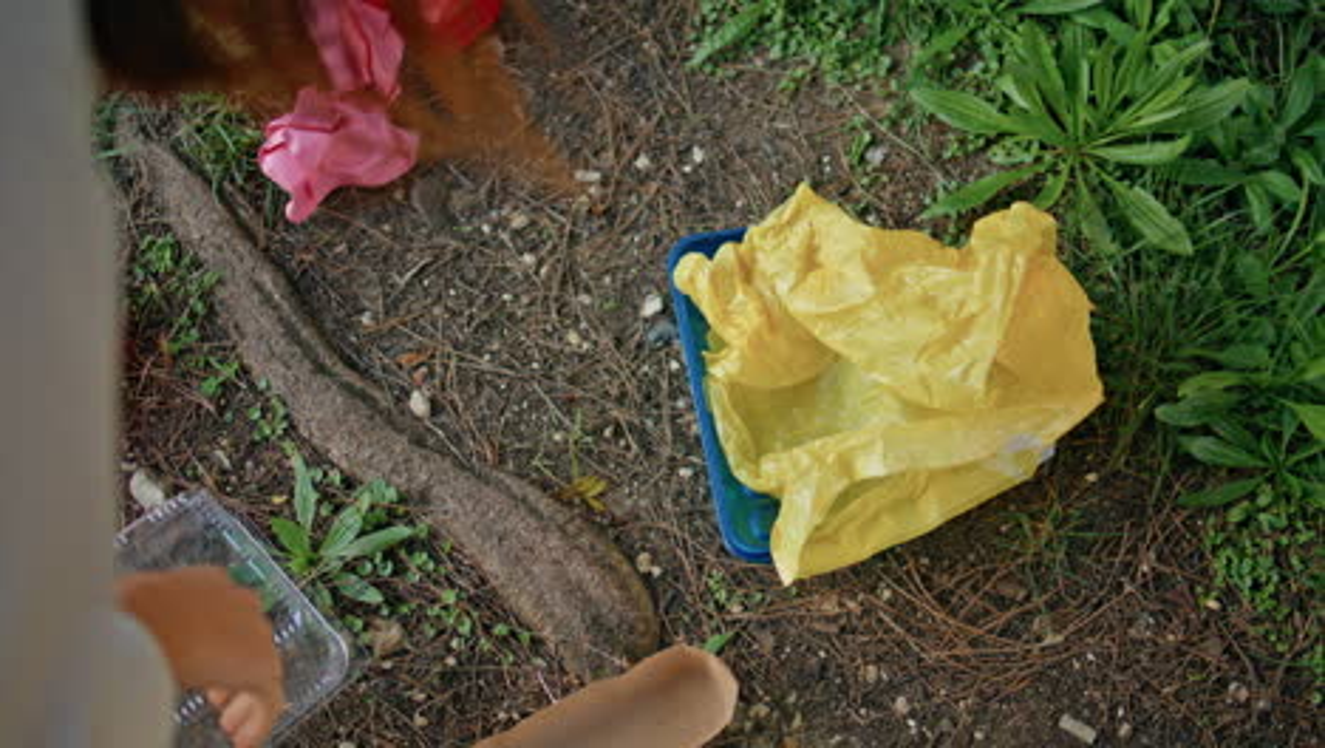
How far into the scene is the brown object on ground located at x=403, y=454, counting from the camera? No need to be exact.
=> around 1.6 m
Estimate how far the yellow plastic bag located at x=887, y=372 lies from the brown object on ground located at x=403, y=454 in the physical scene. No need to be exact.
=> around 0.5 m
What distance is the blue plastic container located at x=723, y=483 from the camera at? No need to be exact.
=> around 1.6 m
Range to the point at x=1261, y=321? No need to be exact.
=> around 1.6 m
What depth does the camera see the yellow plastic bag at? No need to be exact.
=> around 1.5 m
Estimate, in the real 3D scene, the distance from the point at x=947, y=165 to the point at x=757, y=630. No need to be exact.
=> around 0.5 m
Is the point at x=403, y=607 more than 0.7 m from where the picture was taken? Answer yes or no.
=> yes
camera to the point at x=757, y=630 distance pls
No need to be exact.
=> around 1.6 m
